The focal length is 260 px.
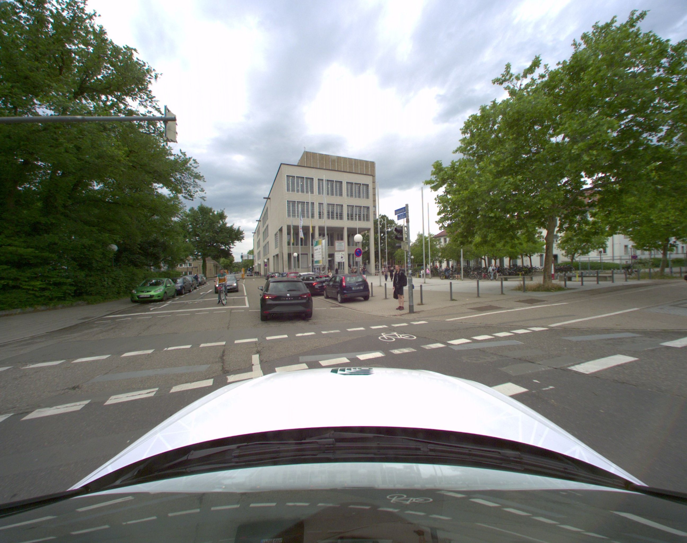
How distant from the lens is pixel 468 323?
731cm

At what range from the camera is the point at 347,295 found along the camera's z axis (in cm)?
1289

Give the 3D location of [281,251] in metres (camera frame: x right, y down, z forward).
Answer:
(-12.40, -3.32, 47.53)

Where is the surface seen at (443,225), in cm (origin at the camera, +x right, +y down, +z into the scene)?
(575, -267, 1560)

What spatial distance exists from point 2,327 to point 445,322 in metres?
14.8

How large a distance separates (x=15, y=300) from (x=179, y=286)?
9.09m

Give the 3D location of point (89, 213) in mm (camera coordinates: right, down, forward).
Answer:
(-17484, -3758, 17354)

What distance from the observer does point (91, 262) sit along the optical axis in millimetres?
14723

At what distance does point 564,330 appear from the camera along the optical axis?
20.6 ft

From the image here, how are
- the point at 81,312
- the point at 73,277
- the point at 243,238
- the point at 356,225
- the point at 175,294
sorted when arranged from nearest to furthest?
1. the point at 81,312
2. the point at 73,277
3. the point at 175,294
4. the point at 356,225
5. the point at 243,238

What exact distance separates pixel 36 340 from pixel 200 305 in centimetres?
616

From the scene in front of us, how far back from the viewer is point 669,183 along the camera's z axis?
12.6m

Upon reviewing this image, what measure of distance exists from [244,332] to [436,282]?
80.5ft

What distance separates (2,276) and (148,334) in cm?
1033

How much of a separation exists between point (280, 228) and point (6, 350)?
134 feet

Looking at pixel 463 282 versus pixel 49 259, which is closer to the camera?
pixel 49 259

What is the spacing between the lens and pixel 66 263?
544 inches

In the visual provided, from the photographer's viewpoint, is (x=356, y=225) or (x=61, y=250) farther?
(x=356, y=225)

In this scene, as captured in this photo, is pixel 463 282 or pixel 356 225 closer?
pixel 463 282

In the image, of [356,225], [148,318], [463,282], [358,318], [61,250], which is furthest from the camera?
[356,225]

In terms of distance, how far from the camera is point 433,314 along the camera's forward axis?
8.94 m

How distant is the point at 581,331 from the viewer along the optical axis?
20.4ft

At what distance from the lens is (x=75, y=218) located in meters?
16.4
